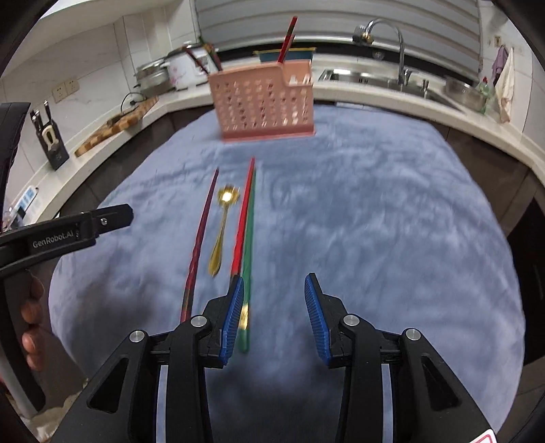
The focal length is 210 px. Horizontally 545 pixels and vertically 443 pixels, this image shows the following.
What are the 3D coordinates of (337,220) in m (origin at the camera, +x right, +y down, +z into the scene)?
(0.069, -0.009, 0.220)

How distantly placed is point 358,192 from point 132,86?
1454 mm

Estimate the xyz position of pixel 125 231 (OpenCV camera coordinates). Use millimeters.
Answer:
(-211, 3, 247)

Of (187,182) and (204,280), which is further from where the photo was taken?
(187,182)

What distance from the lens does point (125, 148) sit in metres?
0.54

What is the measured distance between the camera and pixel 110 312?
0.559 ft

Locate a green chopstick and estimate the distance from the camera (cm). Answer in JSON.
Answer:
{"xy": [248, 252], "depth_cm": 20.5}

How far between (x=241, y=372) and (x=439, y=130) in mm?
766

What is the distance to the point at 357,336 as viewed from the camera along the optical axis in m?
0.07

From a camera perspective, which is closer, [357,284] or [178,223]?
[357,284]

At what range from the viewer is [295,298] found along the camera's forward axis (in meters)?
0.17

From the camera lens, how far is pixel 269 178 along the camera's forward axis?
0.927 feet

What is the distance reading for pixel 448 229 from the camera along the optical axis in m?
0.19

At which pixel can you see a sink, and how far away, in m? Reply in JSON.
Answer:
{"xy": [385, 81], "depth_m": 0.743}

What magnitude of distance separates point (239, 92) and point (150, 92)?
97.9cm

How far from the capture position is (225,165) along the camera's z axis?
1.058 ft

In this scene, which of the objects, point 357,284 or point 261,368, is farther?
point 357,284

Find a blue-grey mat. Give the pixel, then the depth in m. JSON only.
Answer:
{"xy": [375, 222], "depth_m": 0.213}

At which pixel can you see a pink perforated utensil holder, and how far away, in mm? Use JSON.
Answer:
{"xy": [264, 102], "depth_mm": 323}

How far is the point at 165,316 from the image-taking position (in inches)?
6.66

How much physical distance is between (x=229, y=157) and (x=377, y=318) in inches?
12.40

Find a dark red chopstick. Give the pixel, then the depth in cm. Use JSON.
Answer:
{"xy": [201, 239], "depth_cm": 22.5}

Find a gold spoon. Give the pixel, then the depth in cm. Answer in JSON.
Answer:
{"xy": [221, 228], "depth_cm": 23.4}
